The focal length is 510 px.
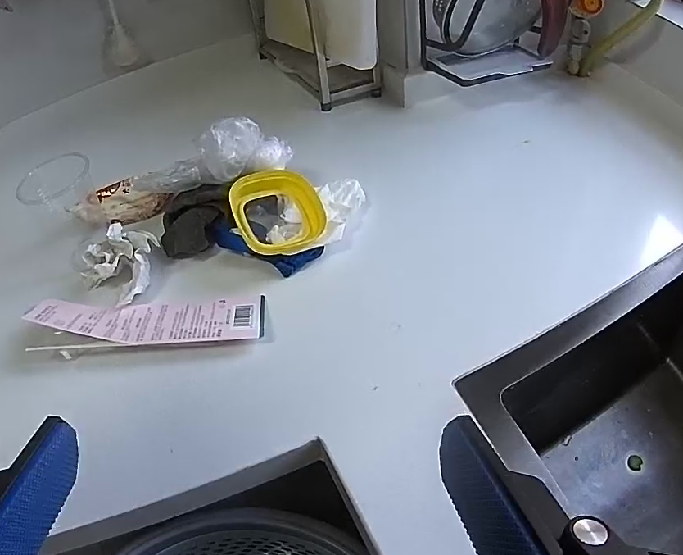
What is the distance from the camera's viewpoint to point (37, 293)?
1.307ft

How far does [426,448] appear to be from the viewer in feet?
0.971

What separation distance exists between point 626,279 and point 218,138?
0.358m

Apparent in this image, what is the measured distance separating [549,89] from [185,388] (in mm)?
582

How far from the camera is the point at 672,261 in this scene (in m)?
0.395

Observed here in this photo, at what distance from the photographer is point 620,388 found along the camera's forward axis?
0.504 metres

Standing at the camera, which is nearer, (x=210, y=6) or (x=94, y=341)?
(x=94, y=341)

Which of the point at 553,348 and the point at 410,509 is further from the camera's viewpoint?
the point at 553,348

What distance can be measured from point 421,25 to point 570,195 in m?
0.247

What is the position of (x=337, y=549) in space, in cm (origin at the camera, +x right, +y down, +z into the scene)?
(0.3, 18.6, 31.2)

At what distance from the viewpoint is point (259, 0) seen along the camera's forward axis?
24.95 inches

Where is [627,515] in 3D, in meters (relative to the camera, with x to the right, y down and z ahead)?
(0.314, 0.239, 0.427)

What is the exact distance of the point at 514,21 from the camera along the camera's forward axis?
53.5 cm

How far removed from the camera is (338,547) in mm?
311

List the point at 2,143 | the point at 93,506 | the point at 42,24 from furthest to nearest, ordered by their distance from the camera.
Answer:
the point at 2,143 → the point at 42,24 → the point at 93,506

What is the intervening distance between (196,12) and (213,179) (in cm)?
38.3

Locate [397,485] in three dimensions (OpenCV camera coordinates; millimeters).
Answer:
(36, 122, 280)

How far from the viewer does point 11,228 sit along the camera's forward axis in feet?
1.545

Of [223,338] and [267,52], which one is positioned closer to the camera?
[223,338]

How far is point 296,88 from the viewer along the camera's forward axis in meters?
0.624

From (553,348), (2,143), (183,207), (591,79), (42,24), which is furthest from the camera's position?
(591,79)

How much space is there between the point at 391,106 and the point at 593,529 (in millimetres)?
560

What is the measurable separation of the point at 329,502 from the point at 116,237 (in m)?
0.269
